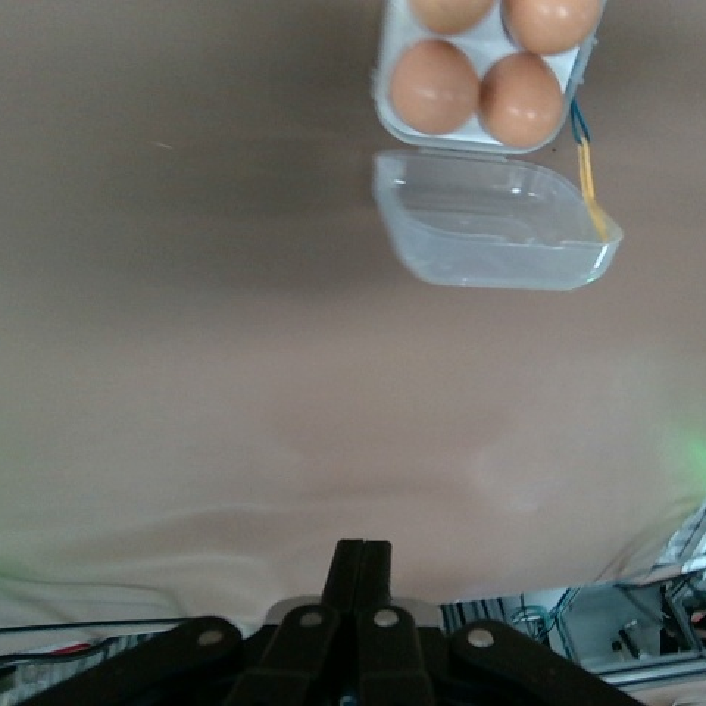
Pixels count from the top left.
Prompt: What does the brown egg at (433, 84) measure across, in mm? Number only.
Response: 42

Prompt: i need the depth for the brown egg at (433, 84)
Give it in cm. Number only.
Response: 26.7

